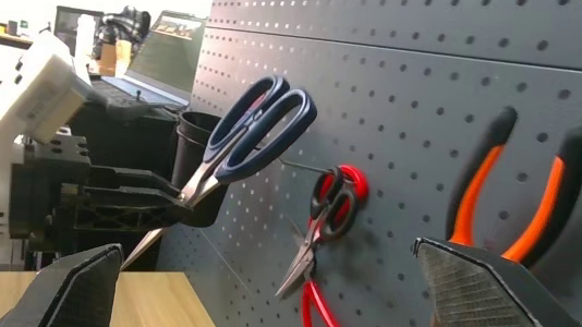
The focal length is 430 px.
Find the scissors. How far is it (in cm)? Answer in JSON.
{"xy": [233, 157], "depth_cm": 26.9}
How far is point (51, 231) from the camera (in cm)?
24.3
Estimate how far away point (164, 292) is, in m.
0.654
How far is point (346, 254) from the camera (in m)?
0.363
